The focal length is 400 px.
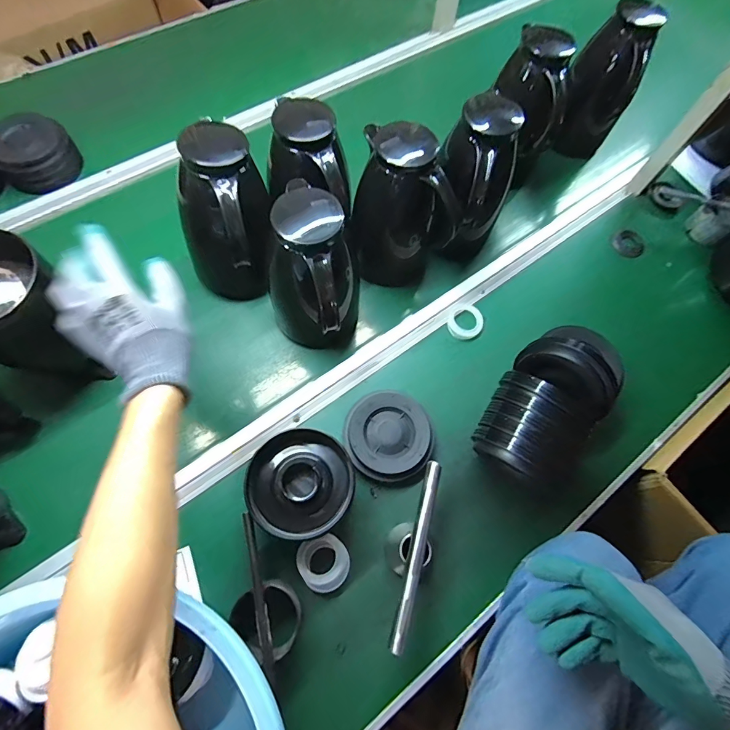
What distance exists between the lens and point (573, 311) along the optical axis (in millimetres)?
792

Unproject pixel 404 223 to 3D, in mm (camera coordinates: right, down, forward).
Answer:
(58, -205, 575)

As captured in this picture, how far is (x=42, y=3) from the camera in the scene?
118.4 centimetres

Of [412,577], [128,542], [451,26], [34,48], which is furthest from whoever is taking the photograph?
[34,48]

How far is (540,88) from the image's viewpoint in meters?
0.614

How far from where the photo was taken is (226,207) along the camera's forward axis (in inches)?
17.99

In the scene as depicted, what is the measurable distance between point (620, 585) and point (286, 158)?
564 millimetres

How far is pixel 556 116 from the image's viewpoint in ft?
1.986

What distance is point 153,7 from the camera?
1.248 m

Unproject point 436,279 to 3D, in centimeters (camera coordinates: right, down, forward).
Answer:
(12.8, -15.3, 71.1)

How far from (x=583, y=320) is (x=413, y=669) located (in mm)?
669

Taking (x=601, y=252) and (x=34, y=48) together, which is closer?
(x=601, y=252)

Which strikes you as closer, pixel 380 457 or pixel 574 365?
pixel 574 365

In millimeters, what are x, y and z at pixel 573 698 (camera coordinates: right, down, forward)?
(190, 304, 361)

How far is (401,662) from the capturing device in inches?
18.23

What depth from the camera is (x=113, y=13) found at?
1.207 metres

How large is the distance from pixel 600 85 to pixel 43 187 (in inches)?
39.31

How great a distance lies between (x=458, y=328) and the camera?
625 mm

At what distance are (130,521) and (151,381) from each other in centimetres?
12.5

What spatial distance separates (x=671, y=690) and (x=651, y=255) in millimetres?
663

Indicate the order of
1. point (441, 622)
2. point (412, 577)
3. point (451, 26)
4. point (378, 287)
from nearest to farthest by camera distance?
point (412, 577), point (441, 622), point (378, 287), point (451, 26)

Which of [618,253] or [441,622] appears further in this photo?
[618,253]

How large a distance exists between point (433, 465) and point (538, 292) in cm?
50.5
